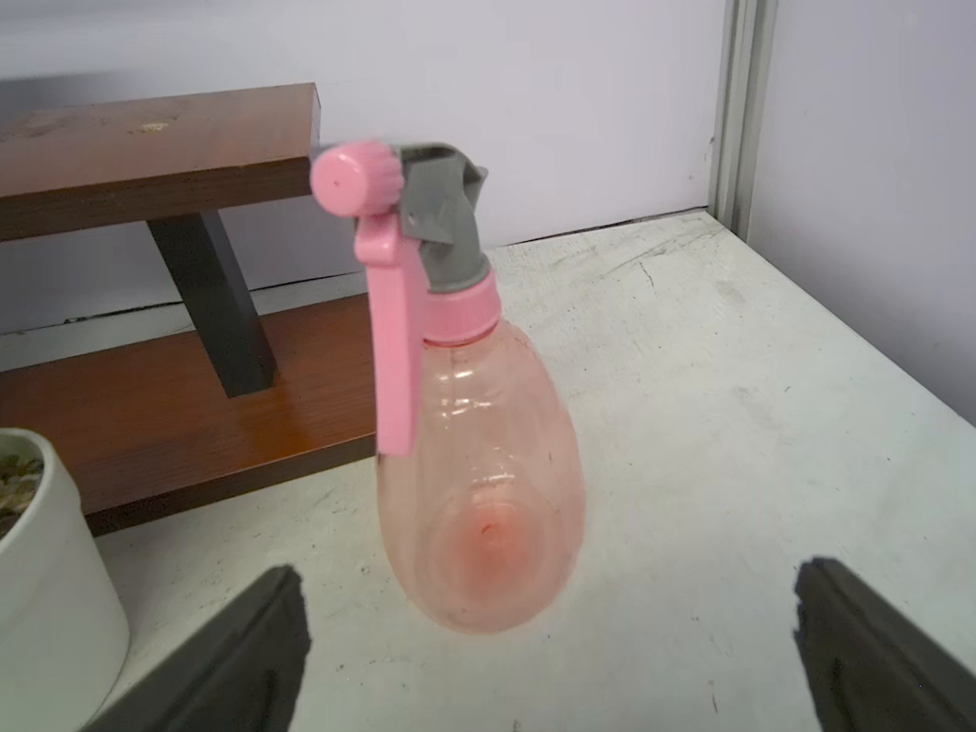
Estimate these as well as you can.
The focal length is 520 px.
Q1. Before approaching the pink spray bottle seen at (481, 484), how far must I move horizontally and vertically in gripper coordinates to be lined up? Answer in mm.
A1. left by 24 mm, down by 45 mm

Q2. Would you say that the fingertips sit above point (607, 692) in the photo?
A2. yes

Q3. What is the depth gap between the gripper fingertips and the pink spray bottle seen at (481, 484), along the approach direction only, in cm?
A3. about 6.9 cm

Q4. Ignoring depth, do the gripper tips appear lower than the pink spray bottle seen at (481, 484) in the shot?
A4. yes

